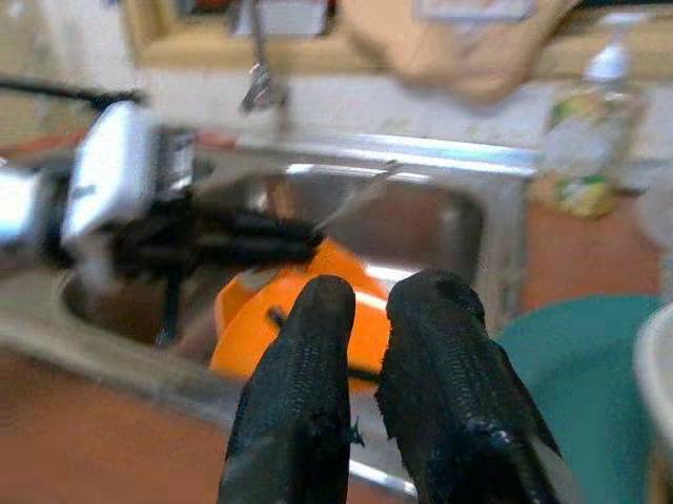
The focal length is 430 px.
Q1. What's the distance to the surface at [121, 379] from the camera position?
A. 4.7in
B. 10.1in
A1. B.

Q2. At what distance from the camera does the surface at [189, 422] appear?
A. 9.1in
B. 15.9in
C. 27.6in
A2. A.

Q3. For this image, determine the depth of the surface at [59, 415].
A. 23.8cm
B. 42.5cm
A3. A.

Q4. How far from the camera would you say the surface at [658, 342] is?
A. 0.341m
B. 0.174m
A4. B.

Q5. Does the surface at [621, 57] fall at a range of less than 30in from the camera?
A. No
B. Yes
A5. B.

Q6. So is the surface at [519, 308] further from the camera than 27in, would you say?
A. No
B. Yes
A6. A.

